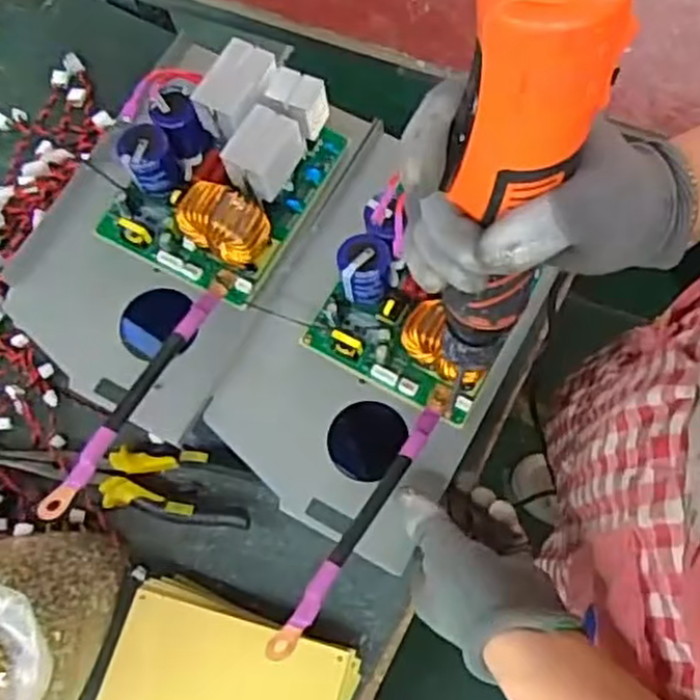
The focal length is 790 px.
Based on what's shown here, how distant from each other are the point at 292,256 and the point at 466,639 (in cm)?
27.9

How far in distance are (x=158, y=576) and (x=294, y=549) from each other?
0.097 m

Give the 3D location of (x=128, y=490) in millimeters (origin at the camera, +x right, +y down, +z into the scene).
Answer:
(-160, 102, 590)

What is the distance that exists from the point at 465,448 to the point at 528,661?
0.152 metres

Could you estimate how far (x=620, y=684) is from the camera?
0.376 metres

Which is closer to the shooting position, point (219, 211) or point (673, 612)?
point (673, 612)

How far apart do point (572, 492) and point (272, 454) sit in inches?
7.88

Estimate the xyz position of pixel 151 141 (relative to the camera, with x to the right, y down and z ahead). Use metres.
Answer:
(-0.134, -0.142, 0.544)

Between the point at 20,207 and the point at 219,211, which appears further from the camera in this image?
the point at 20,207

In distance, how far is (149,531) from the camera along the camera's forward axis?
59.4 cm

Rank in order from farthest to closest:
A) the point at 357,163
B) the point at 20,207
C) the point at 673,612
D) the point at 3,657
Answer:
the point at 20,207 → the point at 357,163 → the point at 3,657 → the point at 673,612

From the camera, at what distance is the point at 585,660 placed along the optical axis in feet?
1.271

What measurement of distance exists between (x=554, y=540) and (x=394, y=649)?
0.149 metres

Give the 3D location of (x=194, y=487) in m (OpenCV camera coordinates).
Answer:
(-0.116, 0.104, 0.607)

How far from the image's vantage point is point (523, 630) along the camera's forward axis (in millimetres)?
400

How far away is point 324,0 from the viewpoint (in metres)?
0.652

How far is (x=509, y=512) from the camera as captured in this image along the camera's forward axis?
49.0 cm

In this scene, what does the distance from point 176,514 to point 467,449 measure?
221mm

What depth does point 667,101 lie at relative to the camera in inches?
23.86

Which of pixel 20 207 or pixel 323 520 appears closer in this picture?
pixel 323 520

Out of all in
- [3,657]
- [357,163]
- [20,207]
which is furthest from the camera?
[20,207]

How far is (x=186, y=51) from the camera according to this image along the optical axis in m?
0.625

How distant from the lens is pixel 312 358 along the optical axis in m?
0.532
